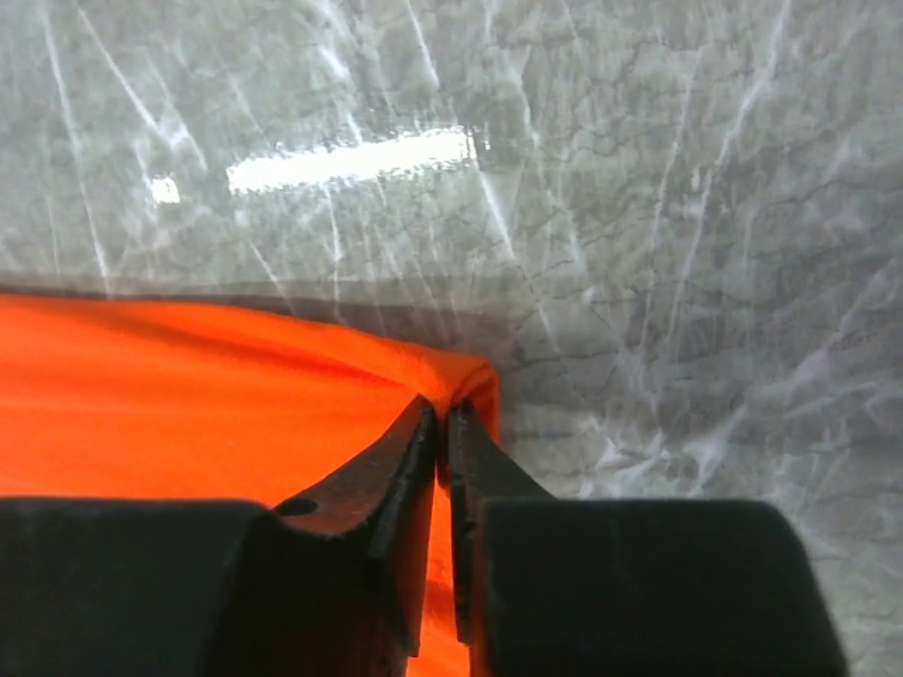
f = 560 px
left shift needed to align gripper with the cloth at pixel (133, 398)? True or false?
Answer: True.
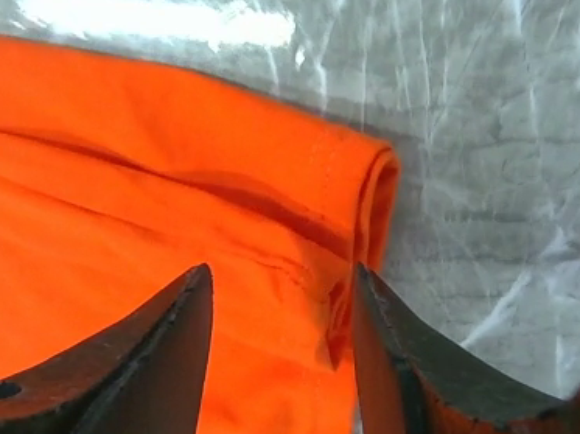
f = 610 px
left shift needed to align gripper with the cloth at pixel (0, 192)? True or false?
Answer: True.
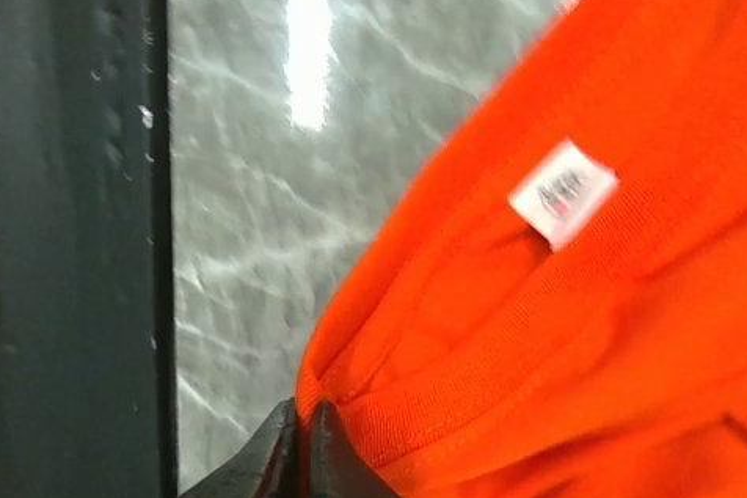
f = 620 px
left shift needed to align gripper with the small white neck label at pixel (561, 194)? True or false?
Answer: False.
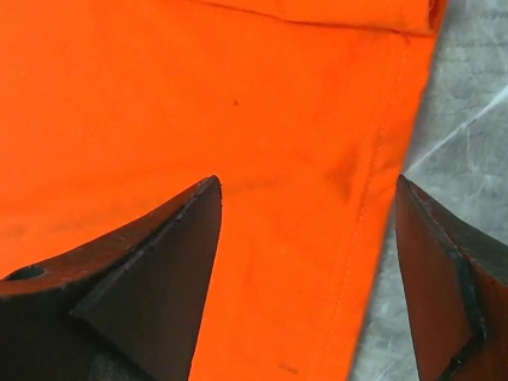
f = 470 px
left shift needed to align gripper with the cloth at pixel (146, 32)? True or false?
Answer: True.
